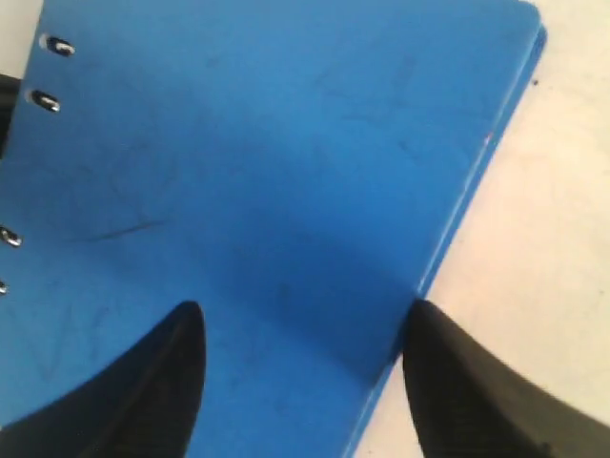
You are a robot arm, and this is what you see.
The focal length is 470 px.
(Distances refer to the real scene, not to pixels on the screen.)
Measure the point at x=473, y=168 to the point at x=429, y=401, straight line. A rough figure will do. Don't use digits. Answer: Six centimetres
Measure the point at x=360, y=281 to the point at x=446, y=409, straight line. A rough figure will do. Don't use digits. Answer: Five centimetres
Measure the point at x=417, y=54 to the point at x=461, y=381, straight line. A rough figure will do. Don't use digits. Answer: Eight centimetres
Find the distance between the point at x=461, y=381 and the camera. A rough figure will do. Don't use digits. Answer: Eight centimetres
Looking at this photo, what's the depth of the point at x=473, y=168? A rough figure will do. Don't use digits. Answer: Twelve centimetres
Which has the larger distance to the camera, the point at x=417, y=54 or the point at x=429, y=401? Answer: The point at x=417, y=54
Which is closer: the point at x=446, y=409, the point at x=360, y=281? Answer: The point at x=446, y=409
